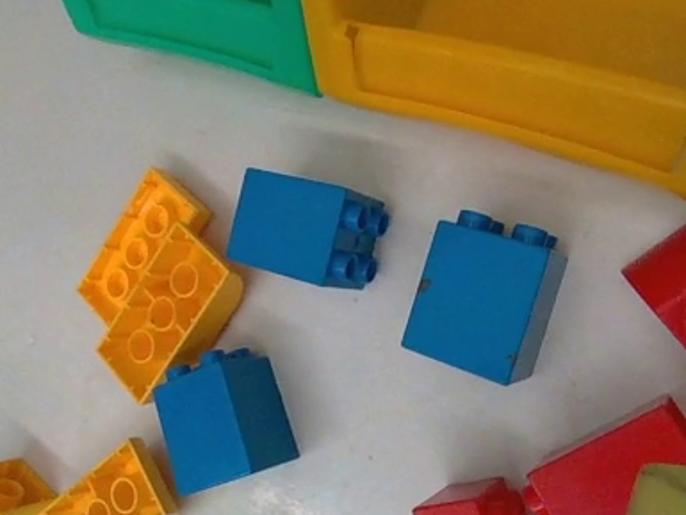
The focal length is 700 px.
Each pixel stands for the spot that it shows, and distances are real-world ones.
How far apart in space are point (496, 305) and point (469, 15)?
99 mm

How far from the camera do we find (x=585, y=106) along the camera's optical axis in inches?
6.97

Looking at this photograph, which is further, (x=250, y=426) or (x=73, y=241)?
(x=73, y=241)

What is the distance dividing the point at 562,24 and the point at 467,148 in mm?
46

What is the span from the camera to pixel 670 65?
20.5 centimetres

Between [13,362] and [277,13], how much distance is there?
216mm

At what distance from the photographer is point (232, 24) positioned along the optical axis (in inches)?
8.87

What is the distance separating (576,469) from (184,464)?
125 mm

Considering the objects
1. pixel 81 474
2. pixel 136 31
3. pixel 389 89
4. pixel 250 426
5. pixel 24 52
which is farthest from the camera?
pixel 24 52

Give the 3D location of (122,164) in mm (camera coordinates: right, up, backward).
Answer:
(-97, 41, -298)

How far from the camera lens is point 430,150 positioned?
0.24 meters

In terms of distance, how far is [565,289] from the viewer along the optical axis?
0.22 m

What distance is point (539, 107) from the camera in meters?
0.18

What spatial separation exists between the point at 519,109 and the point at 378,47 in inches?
1.68

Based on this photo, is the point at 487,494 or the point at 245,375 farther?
the point at 245,375

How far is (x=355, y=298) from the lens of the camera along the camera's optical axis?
0.808 ft

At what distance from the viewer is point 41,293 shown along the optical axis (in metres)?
0.31

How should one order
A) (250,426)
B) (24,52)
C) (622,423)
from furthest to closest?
(24,52) > (250,426) > (622,423)

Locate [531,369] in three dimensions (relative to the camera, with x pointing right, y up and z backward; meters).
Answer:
(0.056, -0.033, -0.216)

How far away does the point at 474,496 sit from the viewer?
0.643 ft

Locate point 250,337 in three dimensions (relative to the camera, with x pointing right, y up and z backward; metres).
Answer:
(-0.035, -0.030, -0.263)

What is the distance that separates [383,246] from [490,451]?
7.4 cm

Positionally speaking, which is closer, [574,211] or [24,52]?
[574,211]
